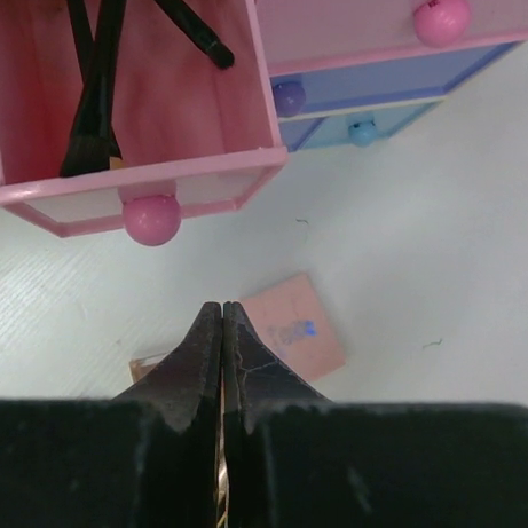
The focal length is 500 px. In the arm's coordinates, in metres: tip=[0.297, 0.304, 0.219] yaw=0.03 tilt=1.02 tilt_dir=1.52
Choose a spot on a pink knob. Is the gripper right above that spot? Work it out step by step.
Pink knob: pixel (442, 17)
Spot straight below the gripper: (190, 315)
Offset right in the image ≈ 0.078 m
Offset up in the image ≈ 0.102 m
Image right, in the arm's axes = (cos(yaw), sin(yaw)) = (cos(0.03), sin(0.03)) = (1.000, 0.030)
Image up, in the arm's axes = (-sin(yaw), cos(yaw)) = (-0.030, 1.000)
Move = offset right × image right + offset up × image up = 0.078 × (1.000, 0.030) + 0.102 × (-0.030, 1.000) = (0.075, 0.104) m
Goal = tip + move = (0.297, 0.304) + (0.075, 0.104) = (0.372, 0.408) m
Distance to move = √(0.075² + 0.104²) = 0.128 m
Lined up (within 0.02 m)? 0.128 ≥ 0.02, so no
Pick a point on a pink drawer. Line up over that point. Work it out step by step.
Pink drawer: pixel (197, 129)
Spot straight below the gripper: (190, 315)
Offset right in the image ≈ -0.006 m
Offset up in the image ≈ 0.061 m
Image right, in the arm's axes = (cos(yaw), sin(yaw)) = (cos(0.03), sin(0.03)) = (1.000, 0.030)
Image up, in the arm's axes = (-sin(yaw), cos(yaw)) = (-0.030, 1.000)
Move = offset right × image right + offset up × image up = -0.006 × (1.000, 0.030) + 0.061 × (-0.030, 1.000) = (-0.008, 0.061) m
Goal = tip + move = (0.297, 0.304) + (-0.008, 0.061) = (0.289, 0.365) m
Distance to move = √((-0.008)² + 0.061²) = 0.062 m
Lined up already (within 0.02 m)? 0.062 ≥ 0.02, so no
